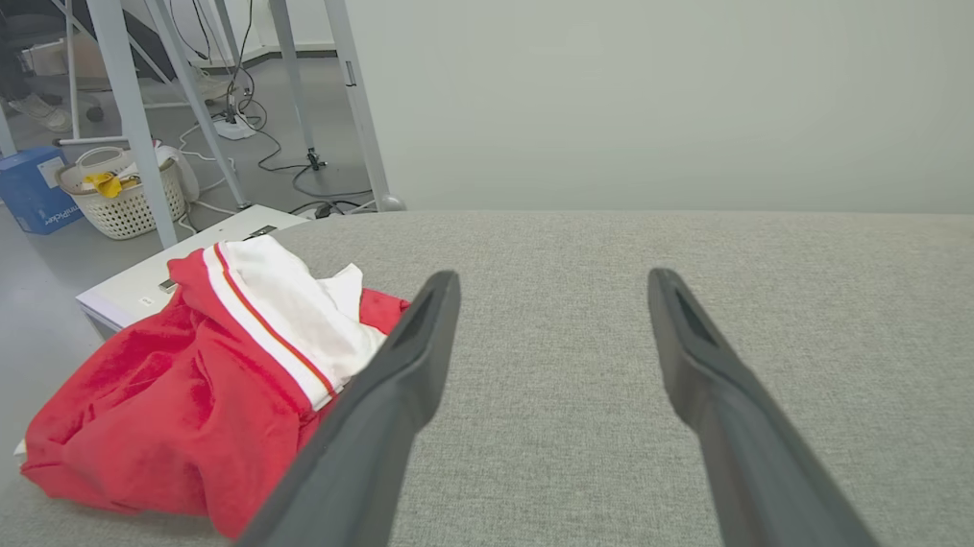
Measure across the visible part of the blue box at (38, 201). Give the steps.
Real size ≈ 19.6 cm
Endpoints: (19, 151), (51, 232)
Size in the image = √((51 − 19)² + (232 − 151)²) = 87 px
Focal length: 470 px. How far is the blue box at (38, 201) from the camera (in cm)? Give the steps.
Distance from the camera = focal length × real size / size in the image = 470 × 19.6 / 87 = 105.9 cm
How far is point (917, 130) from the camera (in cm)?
54.9
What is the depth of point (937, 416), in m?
0.230
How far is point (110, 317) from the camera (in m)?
0.601
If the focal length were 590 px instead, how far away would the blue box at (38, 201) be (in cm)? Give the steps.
Distance from the camera = focal length × real size / size in the image = 590 × 19.6 / 87 = 132.9 cm
